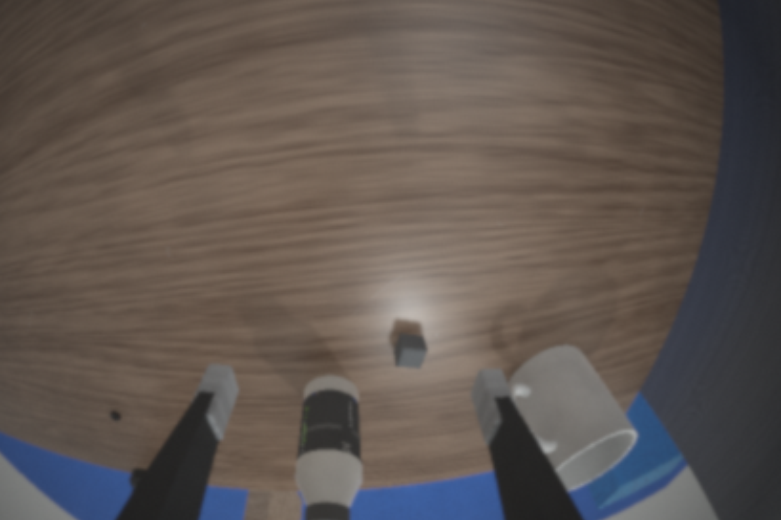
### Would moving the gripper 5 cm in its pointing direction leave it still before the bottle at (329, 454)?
no

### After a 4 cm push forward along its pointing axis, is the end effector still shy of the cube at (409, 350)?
yes

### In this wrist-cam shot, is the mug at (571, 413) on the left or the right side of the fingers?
right

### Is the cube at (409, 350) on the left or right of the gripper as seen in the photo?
right

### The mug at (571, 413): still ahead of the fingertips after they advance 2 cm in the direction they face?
yes

